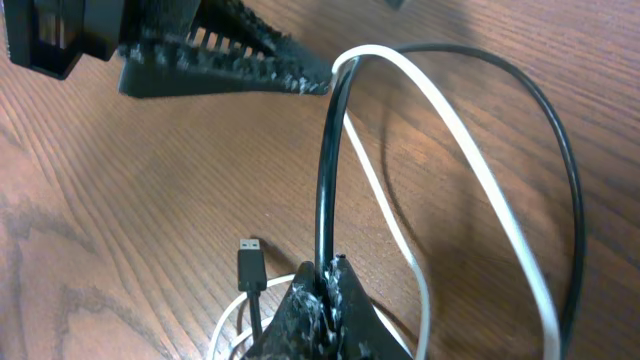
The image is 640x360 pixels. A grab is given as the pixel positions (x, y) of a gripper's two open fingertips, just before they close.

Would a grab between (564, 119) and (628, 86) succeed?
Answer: No

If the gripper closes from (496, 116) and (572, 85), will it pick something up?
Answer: Yes

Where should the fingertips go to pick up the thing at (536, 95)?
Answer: [[506, 112], [562, 89]]

